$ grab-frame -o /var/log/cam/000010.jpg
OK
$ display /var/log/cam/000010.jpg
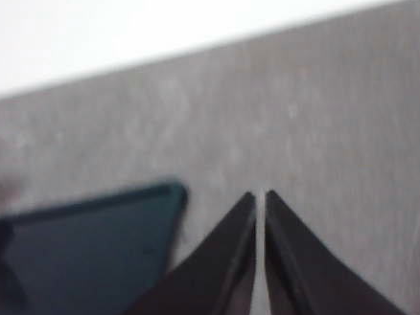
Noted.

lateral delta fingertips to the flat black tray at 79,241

6.5 inches to the left

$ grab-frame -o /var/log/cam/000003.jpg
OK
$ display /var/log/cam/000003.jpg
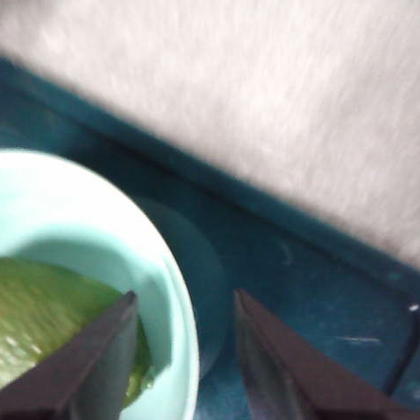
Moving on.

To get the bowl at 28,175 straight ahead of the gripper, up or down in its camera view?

Up

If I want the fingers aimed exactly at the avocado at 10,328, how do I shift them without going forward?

2.2 inches to the left; 0.3 inches down

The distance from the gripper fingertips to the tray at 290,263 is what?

Around 2.3 inches

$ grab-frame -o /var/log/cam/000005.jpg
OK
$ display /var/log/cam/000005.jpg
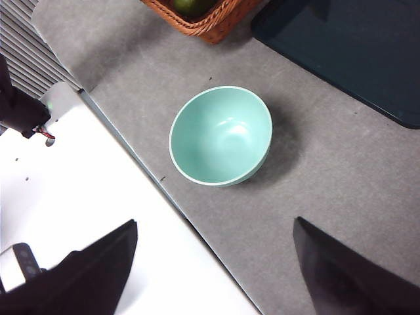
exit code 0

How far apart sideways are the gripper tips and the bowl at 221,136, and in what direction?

0.3 inches to the right

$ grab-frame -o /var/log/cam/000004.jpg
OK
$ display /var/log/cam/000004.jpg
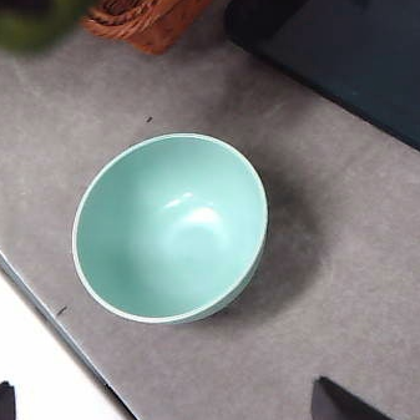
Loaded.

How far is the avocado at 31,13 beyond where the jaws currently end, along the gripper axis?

Around 4.8 inches

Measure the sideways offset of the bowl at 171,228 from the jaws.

0.2 inches to the right

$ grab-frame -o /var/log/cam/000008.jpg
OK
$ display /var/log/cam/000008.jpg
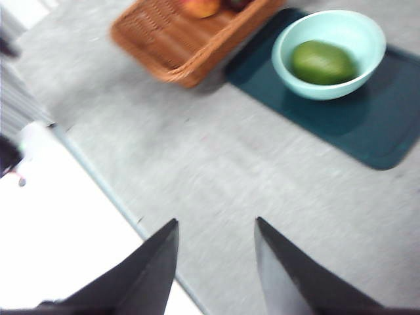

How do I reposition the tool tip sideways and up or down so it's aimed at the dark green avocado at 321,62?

5.0 inches to the right; 1.9 inches up

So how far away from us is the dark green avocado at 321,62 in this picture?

Around 13.9 inches

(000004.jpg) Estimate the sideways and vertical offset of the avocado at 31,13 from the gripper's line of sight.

1.9 inches to the left; 3.3 inches up

